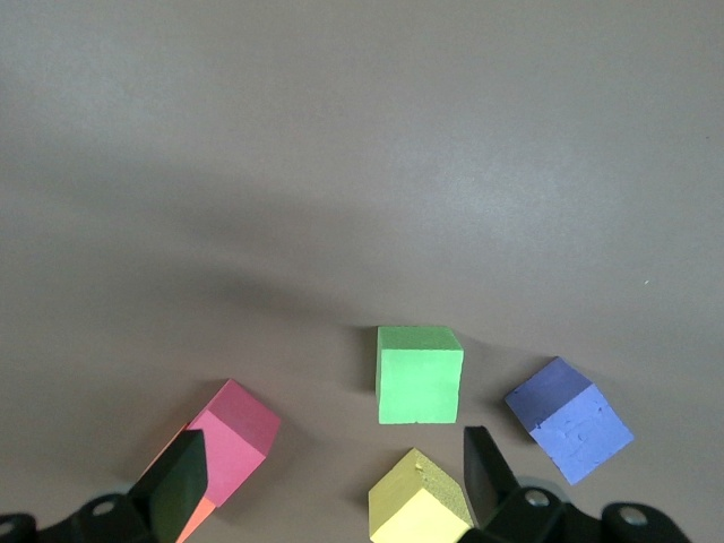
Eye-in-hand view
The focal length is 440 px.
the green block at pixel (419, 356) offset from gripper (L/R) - Right by 5.2 centimeters.
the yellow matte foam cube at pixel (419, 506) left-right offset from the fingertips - Right by 5.5 centimeters.
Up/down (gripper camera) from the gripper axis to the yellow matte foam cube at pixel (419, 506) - Down.
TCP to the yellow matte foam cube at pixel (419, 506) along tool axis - 16.1 centimeters.
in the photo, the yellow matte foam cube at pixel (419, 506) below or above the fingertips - Below.
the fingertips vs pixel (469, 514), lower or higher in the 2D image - Higher.
